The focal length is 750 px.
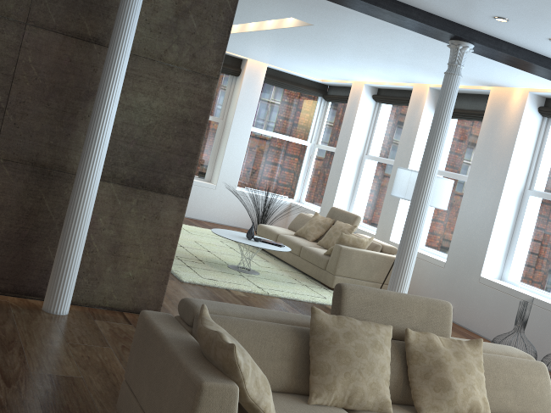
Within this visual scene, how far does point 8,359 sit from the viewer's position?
4396 mm

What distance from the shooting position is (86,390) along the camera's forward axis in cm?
425

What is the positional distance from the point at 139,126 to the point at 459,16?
9.05ft

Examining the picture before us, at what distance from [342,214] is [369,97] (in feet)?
8.71

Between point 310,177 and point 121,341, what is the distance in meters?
9.36

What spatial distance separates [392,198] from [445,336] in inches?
272

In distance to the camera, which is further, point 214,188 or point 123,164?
point 214,188

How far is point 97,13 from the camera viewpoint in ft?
18.3

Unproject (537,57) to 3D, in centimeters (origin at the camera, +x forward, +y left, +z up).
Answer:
(681, -239, 136)

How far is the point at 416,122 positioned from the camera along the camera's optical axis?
1107 cm

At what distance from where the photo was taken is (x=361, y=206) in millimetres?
12590

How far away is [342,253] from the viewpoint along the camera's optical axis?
949 centimetres

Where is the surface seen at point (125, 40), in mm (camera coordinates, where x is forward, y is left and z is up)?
(5404, 1094, 1208)

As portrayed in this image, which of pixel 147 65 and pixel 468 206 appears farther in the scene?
pixel 468 206

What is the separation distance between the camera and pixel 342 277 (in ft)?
31.4

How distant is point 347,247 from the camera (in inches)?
377

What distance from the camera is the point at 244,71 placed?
13.3 m

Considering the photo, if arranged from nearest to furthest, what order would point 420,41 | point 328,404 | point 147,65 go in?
point 328,404, point 147,65, point 420,41

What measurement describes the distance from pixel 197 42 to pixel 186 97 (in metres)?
0.44

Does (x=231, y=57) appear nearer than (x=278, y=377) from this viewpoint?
No

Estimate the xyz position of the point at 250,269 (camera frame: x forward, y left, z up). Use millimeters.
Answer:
(9315, 309, -770)

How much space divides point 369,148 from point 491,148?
3441mm

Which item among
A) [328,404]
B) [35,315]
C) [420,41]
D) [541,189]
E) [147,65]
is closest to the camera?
[328,404]
